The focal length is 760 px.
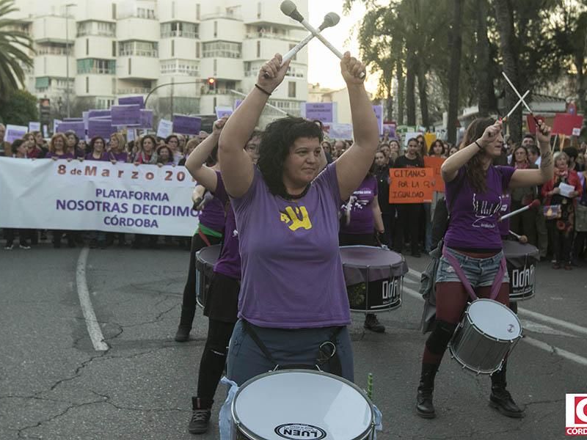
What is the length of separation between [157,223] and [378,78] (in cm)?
2344

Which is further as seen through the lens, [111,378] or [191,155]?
[111,378]

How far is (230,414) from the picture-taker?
8.82 ft

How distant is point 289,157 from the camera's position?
311 cm

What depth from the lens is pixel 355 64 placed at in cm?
305

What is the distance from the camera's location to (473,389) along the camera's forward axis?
5.51 metres

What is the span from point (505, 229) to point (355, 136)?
375cm

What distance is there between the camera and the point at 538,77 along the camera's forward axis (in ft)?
104

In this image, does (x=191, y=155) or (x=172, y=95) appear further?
(x=172, y=95)

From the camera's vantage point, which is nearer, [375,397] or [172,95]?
[375,397]

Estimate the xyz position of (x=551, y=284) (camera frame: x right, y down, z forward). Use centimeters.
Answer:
(343, 86, 1012)

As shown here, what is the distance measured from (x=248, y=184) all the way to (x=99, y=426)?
2333 millimetres

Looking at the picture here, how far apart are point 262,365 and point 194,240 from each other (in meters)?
3.24

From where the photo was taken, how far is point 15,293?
8503 millimetres

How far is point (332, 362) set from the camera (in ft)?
10.4

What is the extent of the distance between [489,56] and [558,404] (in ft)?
66.5

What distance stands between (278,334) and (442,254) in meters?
2.17

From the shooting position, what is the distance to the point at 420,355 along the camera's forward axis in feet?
21.0

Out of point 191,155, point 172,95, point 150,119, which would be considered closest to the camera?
point 191,155

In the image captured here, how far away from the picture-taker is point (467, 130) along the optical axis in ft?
16.2

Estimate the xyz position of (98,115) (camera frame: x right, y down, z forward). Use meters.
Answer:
(-5.03, -2.70, 19.47)

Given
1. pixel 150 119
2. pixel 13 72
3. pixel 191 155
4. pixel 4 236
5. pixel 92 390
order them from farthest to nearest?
1. pixel 13 72
2. pixel 150 119
3. pixel 4 236
4. pixel 92 390
5. pixel 191 155

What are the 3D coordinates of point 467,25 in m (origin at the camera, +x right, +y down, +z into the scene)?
(6.35, -7.10, 27.67)
